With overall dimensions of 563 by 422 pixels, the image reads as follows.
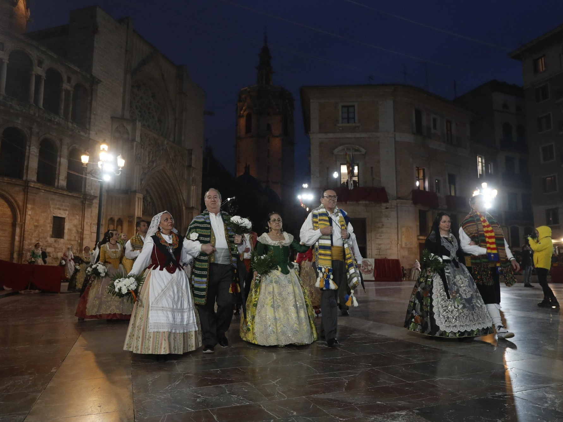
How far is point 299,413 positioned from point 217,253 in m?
2.79

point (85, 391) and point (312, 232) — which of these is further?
point (312, 232)

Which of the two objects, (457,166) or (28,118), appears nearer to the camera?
(28,118)

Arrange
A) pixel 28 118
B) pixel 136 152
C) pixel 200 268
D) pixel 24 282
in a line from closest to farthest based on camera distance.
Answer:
pixel 200 268, pixel 24 282, pixel 28 118, pixel 136 152

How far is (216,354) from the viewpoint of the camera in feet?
16.3

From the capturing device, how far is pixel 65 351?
517cm

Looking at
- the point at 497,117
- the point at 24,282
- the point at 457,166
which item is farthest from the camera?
the point at 497,117

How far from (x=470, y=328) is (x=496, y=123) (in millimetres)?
37585

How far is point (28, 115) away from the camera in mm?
21071

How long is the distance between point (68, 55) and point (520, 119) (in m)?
37.6

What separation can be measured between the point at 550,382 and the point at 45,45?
104 feet

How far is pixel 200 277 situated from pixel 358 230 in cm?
2488

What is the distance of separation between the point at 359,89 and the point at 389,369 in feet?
88.9

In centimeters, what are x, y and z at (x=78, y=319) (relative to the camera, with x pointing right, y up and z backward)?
(-396, -212, -823)

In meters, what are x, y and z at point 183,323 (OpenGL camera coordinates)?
(-1.13, -1.30, -4.90)

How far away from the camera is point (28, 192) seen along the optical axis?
68.3 ft

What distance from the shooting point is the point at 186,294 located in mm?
5033

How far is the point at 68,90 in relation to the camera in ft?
78.4

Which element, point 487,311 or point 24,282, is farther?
point 24,282

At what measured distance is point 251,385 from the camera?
3601 mm

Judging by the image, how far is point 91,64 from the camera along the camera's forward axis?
25.5 metres

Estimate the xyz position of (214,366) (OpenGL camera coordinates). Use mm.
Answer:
(-692, -1592, -4335)

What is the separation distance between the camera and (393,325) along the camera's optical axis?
22.7 ft
